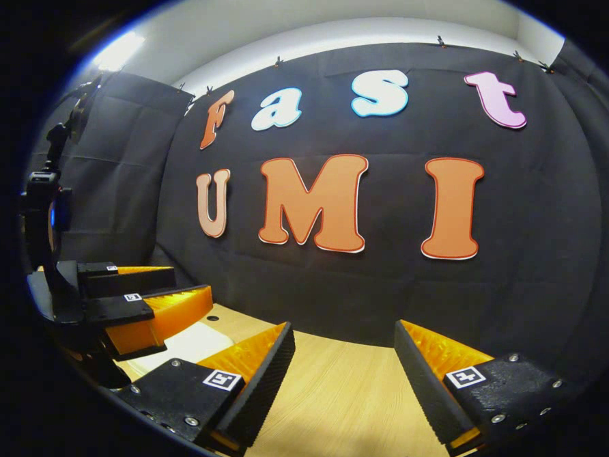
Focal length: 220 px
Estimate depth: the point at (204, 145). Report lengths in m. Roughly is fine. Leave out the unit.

0.92

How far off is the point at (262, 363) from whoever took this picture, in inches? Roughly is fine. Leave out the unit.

4

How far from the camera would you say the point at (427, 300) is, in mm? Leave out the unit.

500

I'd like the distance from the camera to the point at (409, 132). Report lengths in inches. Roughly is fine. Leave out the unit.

19

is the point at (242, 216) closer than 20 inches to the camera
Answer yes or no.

No.

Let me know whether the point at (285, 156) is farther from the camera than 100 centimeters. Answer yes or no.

No.

